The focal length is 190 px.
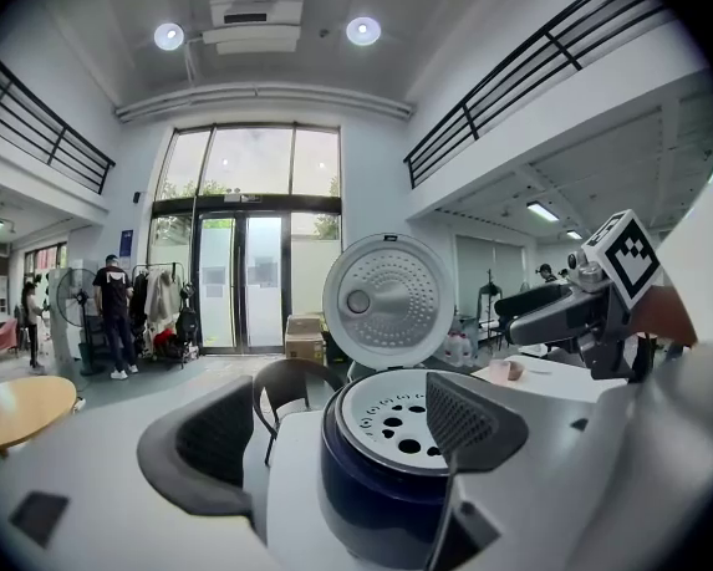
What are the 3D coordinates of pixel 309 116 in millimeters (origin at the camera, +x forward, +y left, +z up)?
(3276, 992, 3740)

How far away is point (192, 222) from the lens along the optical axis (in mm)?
2759

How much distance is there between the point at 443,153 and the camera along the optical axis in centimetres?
282.0

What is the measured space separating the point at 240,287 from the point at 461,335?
3.999m

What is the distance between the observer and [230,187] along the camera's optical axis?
302.4 cm

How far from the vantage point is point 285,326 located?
329.8 cm

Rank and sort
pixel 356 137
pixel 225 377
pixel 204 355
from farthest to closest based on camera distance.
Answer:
1. pixel 356 137
2. pixel 204 355
3. pixel 225 377

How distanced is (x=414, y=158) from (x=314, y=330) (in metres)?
3.998

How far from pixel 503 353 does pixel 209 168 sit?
24.212 ft

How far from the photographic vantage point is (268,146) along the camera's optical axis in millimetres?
3244

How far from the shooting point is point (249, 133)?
123.14 inches

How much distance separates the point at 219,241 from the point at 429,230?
13.982 ft

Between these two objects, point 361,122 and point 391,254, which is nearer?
point 391,254

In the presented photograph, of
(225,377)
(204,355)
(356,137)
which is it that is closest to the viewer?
(225,377)

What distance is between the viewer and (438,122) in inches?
109.06

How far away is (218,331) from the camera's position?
9.731 ft

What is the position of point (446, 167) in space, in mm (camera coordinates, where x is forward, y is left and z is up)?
(2525, -1399, 1819)

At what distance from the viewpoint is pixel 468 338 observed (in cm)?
300.5

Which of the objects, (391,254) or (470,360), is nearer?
(391,254)

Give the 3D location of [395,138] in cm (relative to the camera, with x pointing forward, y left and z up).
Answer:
(379.7, -94.5, 345.9)

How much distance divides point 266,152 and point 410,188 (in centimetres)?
315.2

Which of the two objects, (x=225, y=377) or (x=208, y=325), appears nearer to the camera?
(x=225, y=377)

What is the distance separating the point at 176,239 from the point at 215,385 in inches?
112.55
